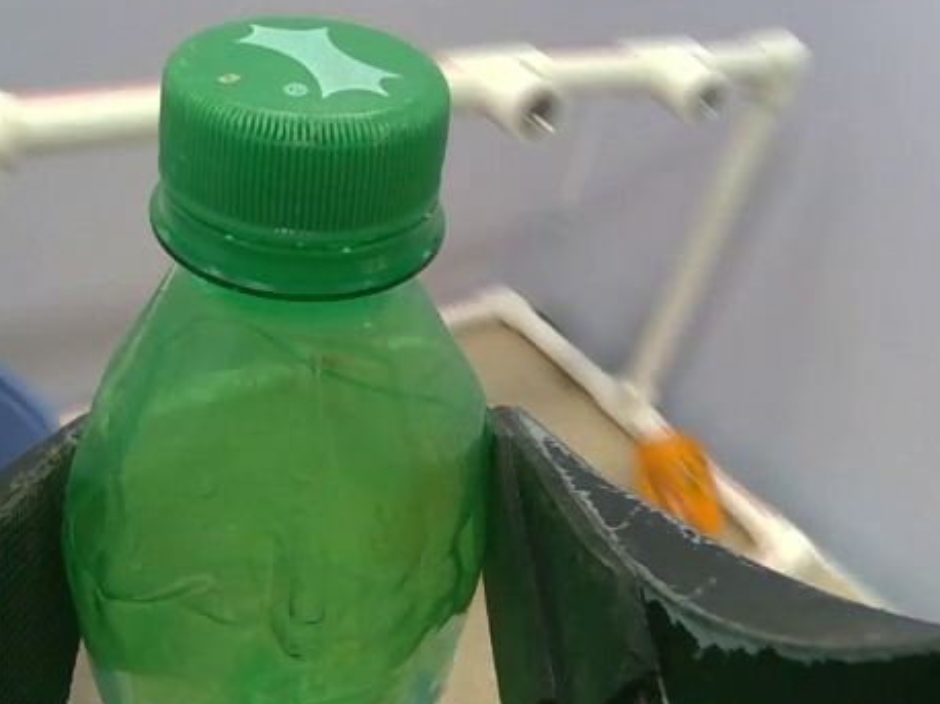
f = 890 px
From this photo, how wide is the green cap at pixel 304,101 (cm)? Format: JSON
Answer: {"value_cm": 3.0}
